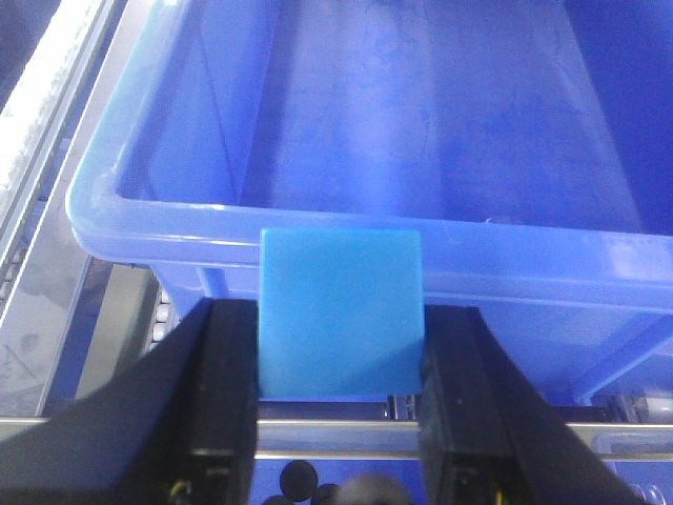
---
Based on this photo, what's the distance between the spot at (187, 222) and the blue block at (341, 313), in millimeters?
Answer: 92
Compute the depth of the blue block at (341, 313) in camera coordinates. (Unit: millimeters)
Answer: 103
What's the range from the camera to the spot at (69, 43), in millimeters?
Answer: 479
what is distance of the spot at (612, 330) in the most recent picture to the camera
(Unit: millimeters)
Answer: 235
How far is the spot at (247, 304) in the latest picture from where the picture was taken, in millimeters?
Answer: 114
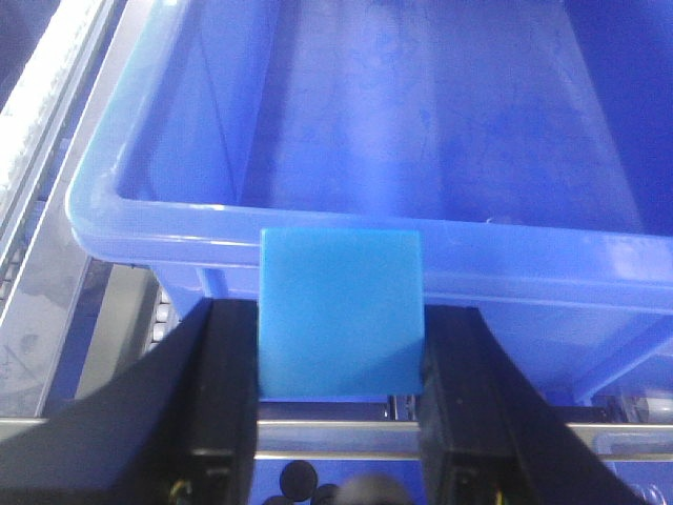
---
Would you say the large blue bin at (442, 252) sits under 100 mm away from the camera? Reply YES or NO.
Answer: NO
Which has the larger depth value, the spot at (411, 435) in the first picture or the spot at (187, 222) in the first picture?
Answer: spot at (411, 435) in the first picture
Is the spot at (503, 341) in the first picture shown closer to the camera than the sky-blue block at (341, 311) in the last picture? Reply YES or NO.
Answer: NO
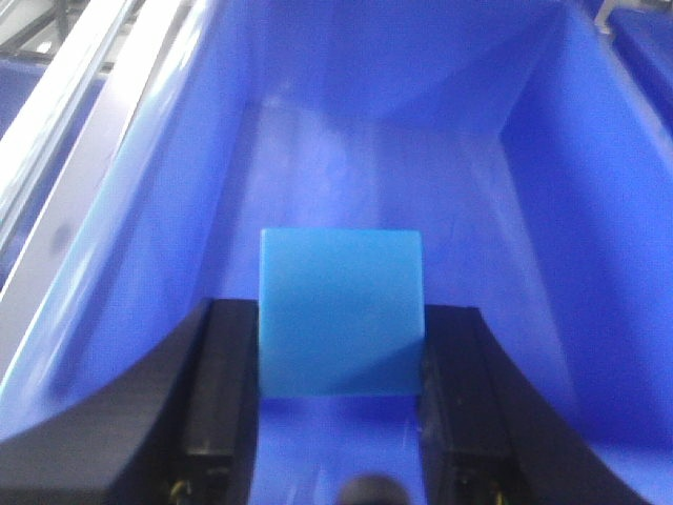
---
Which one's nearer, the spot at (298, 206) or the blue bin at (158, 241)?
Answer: blue bin at (158, 241)
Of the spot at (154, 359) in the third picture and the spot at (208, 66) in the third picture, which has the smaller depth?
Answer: spot at (154, 359) in the third picture
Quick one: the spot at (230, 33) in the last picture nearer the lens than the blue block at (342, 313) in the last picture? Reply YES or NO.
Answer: NO
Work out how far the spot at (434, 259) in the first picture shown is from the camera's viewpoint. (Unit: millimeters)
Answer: 175
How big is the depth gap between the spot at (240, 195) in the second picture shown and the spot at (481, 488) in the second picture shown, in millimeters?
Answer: 316
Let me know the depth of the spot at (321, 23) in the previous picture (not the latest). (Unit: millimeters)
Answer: 528
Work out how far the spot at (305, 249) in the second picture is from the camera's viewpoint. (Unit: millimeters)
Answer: 103
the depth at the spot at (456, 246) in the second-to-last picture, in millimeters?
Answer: 177
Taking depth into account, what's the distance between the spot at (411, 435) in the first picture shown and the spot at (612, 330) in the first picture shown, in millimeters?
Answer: 143
